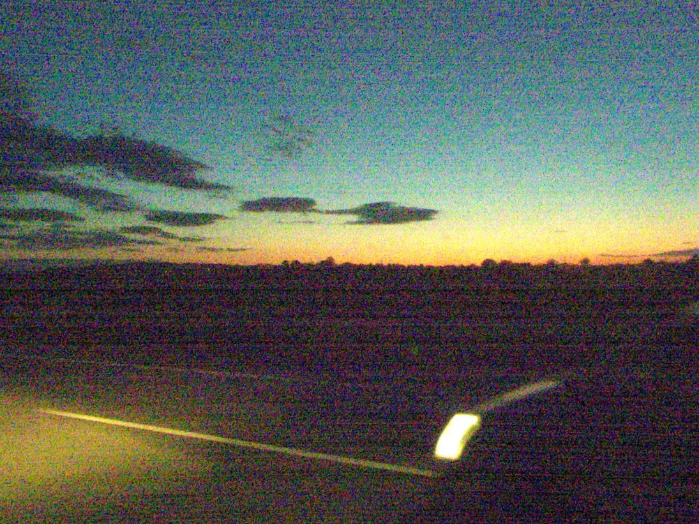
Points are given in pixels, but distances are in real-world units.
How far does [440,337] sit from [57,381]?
7987 millimetres

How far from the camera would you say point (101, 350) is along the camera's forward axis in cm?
1733

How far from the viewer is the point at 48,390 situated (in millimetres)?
10049

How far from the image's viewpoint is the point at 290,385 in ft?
33.7

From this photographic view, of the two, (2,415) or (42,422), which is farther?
(2,415)

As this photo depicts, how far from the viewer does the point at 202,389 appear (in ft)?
33.0

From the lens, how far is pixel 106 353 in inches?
639

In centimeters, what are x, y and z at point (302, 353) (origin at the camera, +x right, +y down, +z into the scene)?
(-115, 220, 1566)

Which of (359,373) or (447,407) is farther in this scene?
(359,373)

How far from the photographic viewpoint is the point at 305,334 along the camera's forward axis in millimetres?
16428

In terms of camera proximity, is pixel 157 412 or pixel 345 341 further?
pixel 345 341

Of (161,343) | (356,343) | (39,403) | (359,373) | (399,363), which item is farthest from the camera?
(161,343)

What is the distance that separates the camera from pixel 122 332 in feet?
69.7

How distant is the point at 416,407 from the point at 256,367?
5.39 meters

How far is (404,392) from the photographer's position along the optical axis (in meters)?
9.35

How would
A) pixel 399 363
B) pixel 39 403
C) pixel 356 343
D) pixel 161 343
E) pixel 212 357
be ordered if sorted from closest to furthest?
1. pixel 39 403
2. pixel 399 363
3. pixel 212 357
4. pixel 356 343
5. pixel 161 343

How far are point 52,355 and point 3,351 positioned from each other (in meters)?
2.28

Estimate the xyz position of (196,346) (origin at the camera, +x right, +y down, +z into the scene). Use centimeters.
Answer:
(-427, 230, 1787)

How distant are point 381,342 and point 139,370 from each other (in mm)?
5743

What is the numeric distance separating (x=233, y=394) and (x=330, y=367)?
11.1 ft

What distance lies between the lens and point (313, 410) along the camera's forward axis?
808cm

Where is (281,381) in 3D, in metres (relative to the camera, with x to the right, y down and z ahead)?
(-1.15, 1.97, 10.70)

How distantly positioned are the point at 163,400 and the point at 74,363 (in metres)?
5.95
